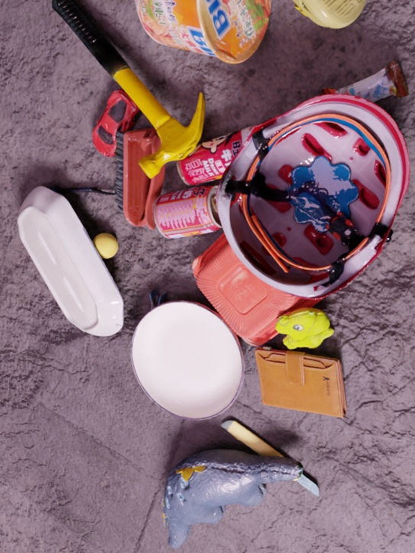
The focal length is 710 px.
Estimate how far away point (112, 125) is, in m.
1.01
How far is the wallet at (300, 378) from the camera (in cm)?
103.1
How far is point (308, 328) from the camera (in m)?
0.96
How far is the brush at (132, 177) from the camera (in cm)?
102.1
